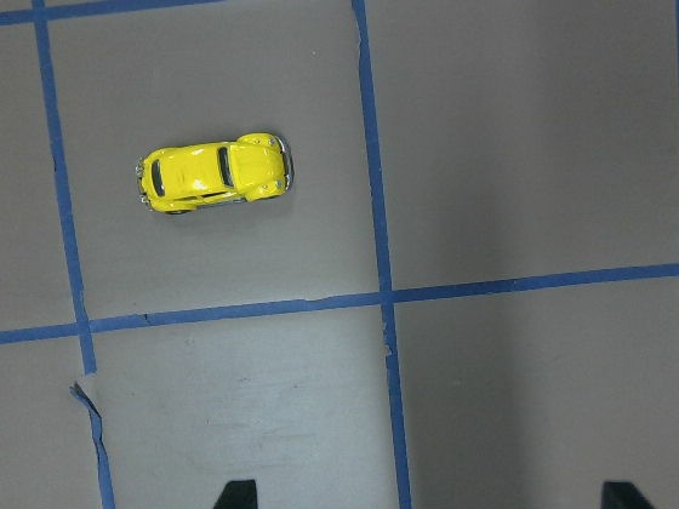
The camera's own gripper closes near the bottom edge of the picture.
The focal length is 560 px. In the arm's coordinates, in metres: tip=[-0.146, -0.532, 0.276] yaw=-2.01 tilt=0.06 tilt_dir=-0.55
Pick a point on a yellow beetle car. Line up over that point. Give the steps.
Yellow beetle car: at (188, 178)
Where the gripper would land: (397, 346)
Error right in the image: about -0.148 m
Error up in the image: about 0.130 m
Image right, in the arm's axes = (cos(yaw), sin(yaw)) = (cos(-2.01), sin(-2.01)) = (-0.425, -0.905)
Image up, in the arm's axes = (-sin(yaw), cos(yaw)) = (0.905, -0.425)
Move = error right * image right + error up * image up = -0.148 * (-0.425, -0.905) + 0.130 * (0.905, -0.425) = (0.181, 0.079) m
New position = tip + move = (-0.146, -0.532) + (0.181, 0.079) = (0.035, -0.453) m
Length of the move = sqrt(0.181^2 + 0.079^2) = 0.197 m
Lined up before moving (within 0.02 m)? 0.197 >= 0.02, so no
